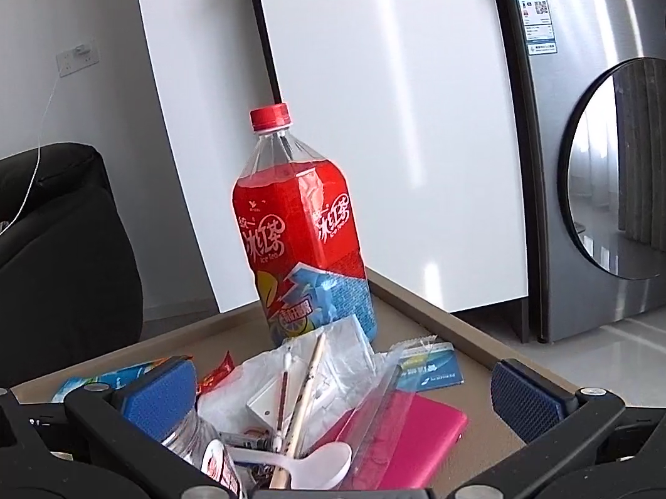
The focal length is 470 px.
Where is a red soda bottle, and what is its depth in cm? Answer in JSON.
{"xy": [291, 197], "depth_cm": 33.8}
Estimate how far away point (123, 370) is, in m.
0.384
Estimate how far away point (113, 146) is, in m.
1.449
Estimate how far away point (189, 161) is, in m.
1.025
